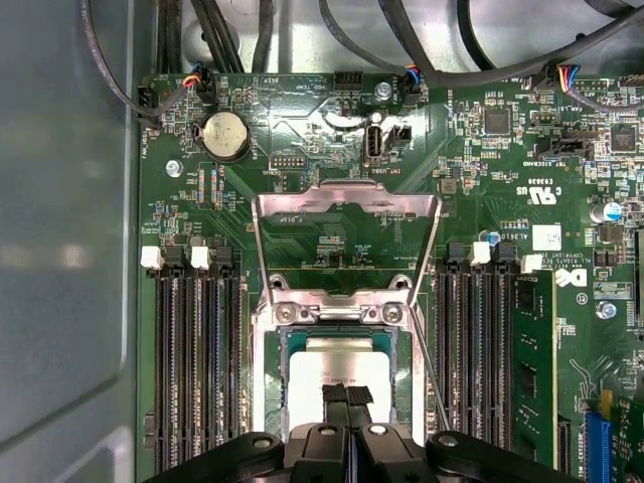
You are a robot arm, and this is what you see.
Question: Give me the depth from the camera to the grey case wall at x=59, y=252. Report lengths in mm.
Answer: 130 mm

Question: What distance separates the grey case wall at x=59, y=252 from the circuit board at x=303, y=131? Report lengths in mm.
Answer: 107 mm

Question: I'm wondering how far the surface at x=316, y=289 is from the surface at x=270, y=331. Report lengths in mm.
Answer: 28 mm

